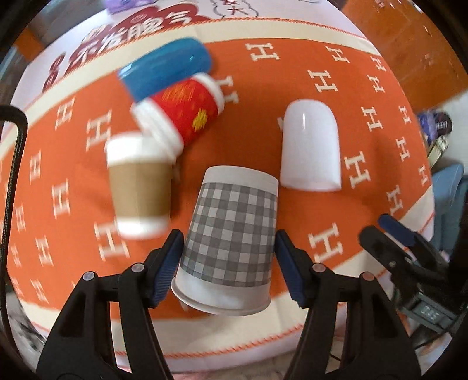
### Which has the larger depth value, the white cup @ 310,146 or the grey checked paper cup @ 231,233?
the white cup

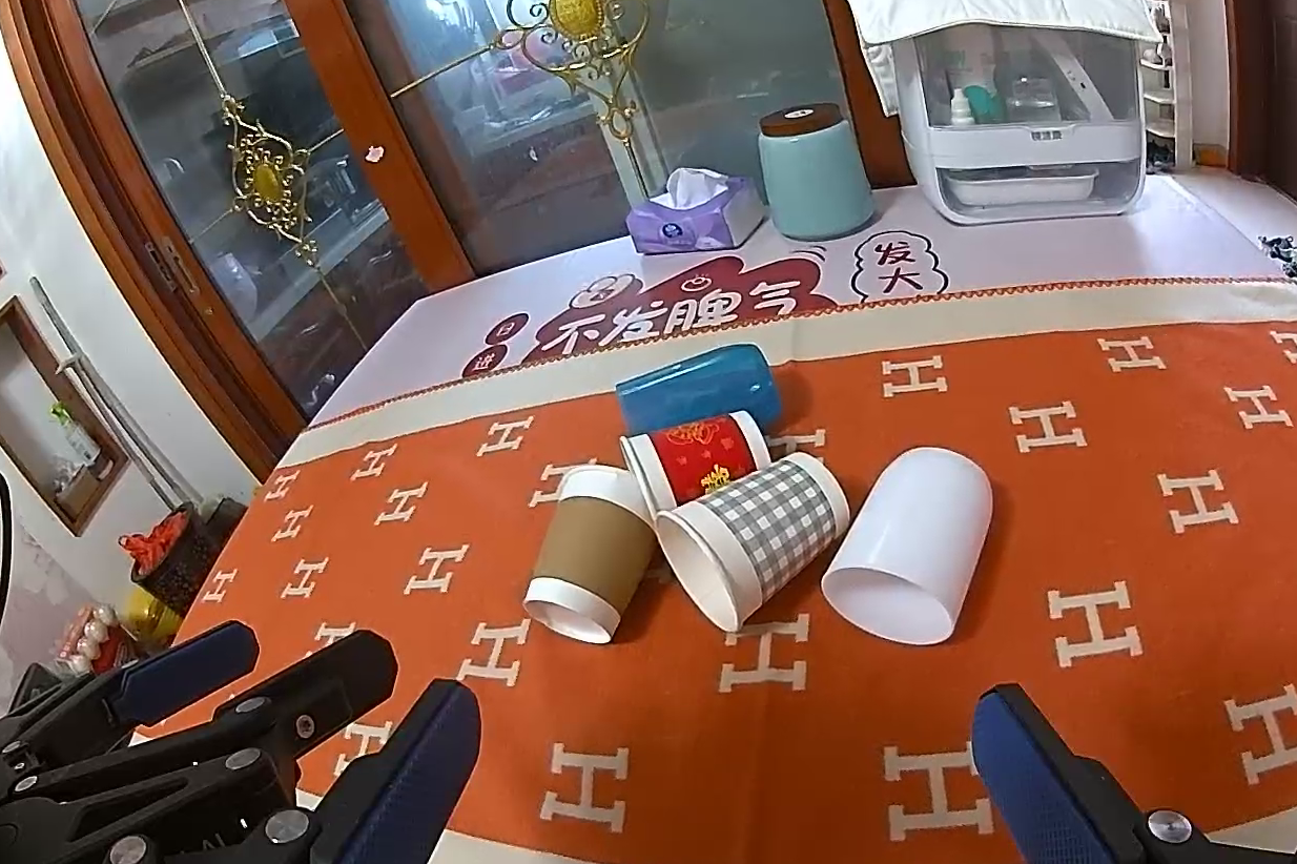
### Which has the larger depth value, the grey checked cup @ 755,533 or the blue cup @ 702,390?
the blue cup

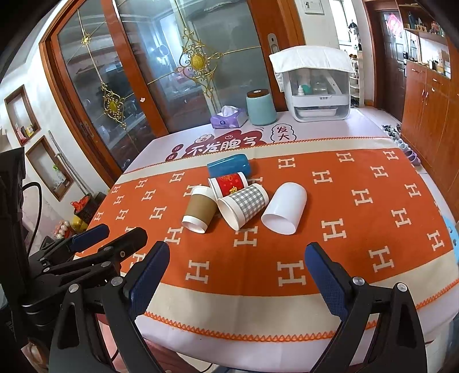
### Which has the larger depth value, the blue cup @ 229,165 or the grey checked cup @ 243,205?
the blue cup

